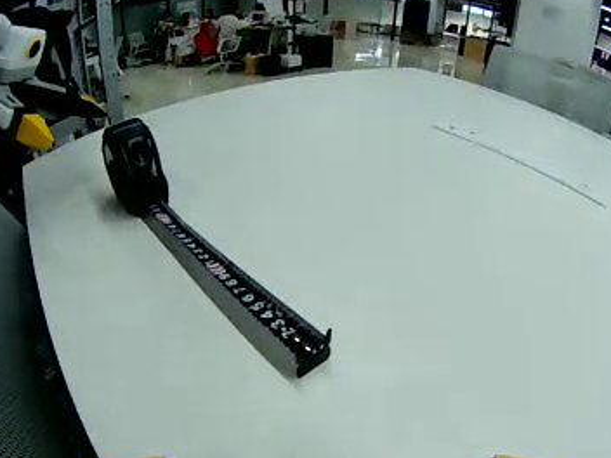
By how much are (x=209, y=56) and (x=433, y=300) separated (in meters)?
5.519

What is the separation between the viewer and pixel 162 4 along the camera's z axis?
17.724 ft

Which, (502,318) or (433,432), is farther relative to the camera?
(502,318)

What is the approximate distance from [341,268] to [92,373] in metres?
0.188

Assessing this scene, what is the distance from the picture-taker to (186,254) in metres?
0.267

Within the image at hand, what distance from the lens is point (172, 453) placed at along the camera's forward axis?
149 millimetres

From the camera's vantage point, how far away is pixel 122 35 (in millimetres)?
5330

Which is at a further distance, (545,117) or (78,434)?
(545,117)

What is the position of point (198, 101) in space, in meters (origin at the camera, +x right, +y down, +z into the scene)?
(-0.220, -0.269, 0.708)

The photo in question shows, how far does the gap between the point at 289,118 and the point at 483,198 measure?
1.089 ft

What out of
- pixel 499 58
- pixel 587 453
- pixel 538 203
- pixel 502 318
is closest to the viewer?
pixel 587 453

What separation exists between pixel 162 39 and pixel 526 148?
653.8 centimetres

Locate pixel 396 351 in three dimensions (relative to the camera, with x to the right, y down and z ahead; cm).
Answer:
(5.4, 7.2, 20.4)

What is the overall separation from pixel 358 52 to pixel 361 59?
342 mm

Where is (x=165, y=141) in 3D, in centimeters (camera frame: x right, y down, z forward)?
(-20.8, -13.7, 51.3)

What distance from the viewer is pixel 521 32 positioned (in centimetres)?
418.7

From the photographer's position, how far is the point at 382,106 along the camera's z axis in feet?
2.141

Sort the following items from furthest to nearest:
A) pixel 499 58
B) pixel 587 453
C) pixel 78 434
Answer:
pixel 499 58 → pixel 78 434 → pixel 587 453

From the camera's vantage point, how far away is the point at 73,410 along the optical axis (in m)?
0.178

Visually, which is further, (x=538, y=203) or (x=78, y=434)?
(x=538, y=203)

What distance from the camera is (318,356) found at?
0.193 m

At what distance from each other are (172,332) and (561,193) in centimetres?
47.6

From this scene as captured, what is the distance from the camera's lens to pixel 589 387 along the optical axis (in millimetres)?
168
